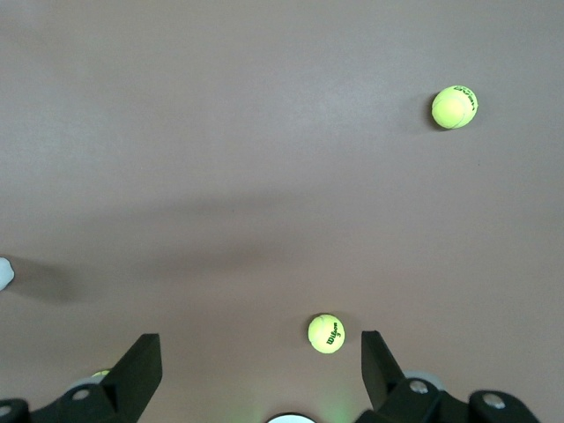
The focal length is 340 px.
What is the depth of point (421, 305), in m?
0.654
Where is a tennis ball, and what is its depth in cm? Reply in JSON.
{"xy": [455, 105], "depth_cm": 52.2}
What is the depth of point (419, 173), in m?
0.602
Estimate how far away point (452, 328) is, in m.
0.662
